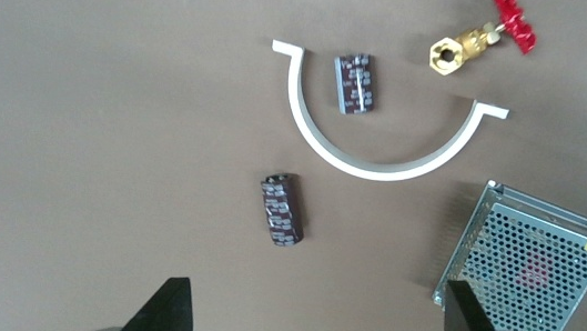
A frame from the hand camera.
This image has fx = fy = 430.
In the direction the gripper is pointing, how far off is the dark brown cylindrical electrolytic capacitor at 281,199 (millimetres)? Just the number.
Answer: 218
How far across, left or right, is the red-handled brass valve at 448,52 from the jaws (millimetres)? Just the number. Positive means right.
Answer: 94
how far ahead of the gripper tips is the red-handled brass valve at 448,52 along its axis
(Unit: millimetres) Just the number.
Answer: 194
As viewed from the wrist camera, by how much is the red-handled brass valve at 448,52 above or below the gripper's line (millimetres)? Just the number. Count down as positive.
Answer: -116
